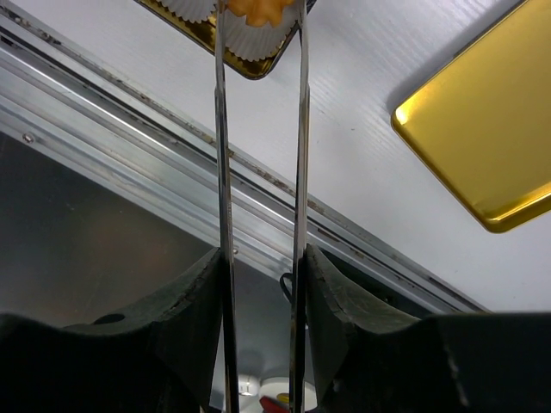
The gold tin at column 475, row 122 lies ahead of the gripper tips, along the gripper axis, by 14.8 centimeters.
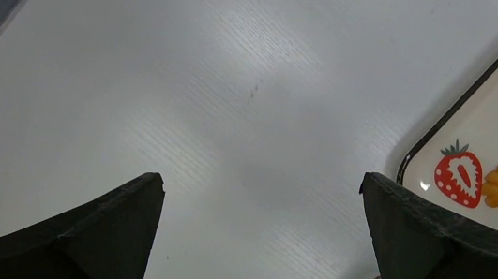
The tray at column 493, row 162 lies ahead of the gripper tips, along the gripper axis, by 12.1 centimeters.
